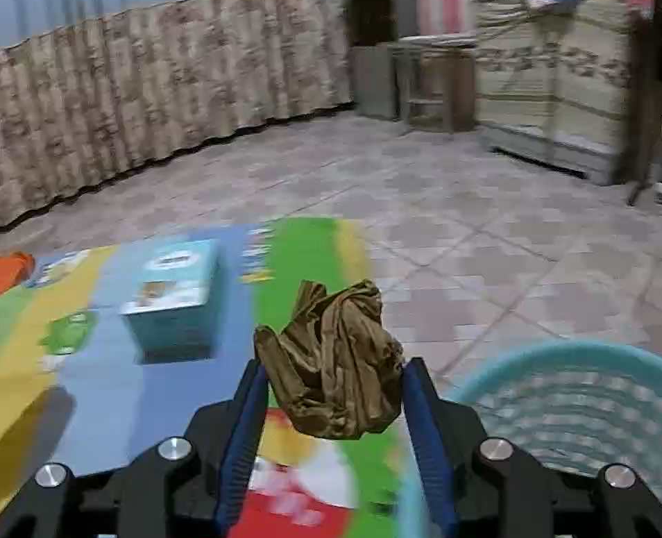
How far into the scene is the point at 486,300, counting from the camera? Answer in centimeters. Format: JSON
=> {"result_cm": 109.5}
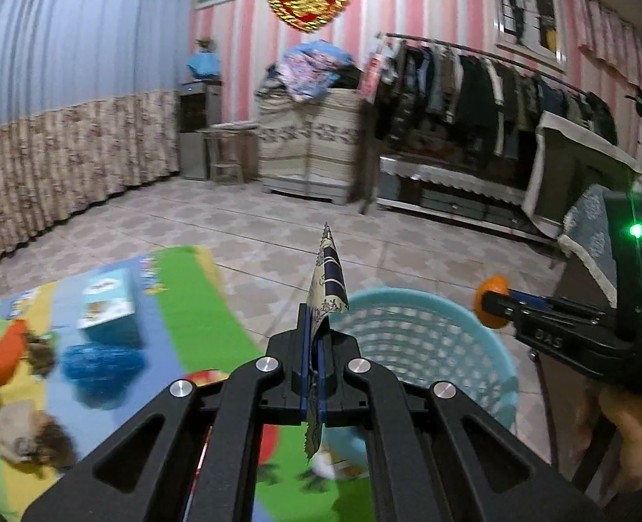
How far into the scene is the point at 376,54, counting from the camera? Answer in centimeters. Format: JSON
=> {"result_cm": 141.5}
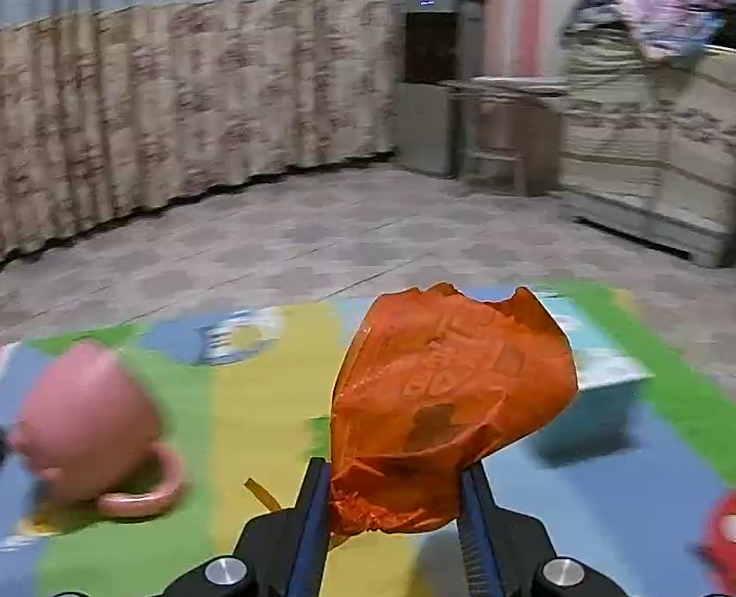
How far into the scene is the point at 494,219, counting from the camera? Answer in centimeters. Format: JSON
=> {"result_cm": 216.8}
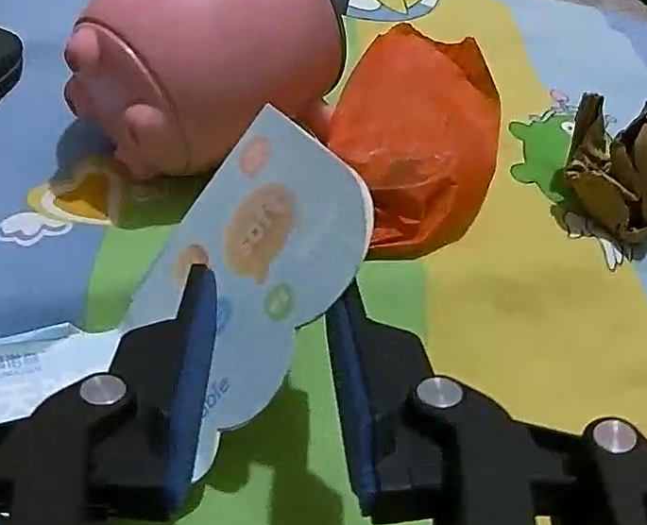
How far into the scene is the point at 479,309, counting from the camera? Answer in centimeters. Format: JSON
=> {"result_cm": 17.7}
